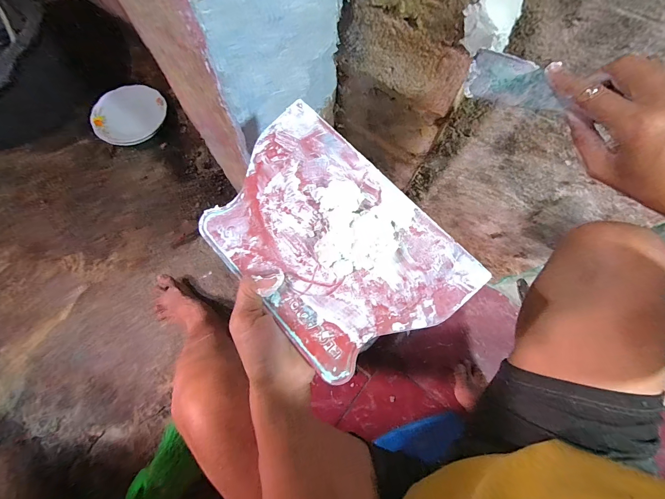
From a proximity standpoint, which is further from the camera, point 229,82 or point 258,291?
point 229,82

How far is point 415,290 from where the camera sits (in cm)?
22.5

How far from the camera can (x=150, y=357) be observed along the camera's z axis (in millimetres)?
640

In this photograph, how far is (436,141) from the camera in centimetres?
48.4

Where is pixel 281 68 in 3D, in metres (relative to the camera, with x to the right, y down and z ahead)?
(-0.057, -0.203, 0.339)

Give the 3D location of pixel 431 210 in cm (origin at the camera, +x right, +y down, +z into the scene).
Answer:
(21.3, -8.4, 64.9)

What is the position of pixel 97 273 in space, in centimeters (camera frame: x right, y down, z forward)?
(-56.1, 5.7, 72.3)

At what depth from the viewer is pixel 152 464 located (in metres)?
0.516

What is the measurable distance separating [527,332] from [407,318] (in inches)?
11.73

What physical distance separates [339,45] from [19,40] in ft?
3.315

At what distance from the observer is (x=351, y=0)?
0.339m

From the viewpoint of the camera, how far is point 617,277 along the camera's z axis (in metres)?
0.334

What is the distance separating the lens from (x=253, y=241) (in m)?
0.251

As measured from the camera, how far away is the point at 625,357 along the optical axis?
337mm

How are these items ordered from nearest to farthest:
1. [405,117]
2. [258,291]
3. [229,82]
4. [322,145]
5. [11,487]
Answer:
[258,291]
[322,145]
[229,82]
[405,117]
[11,487]

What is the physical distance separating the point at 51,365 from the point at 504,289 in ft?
3.379

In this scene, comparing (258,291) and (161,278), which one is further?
(161,278)

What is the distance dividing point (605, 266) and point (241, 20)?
452 mm

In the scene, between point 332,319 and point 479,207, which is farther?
point 479,207

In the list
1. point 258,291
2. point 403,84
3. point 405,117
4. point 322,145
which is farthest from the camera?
point 405,117

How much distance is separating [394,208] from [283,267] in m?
0.100

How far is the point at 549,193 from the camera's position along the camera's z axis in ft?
1.410
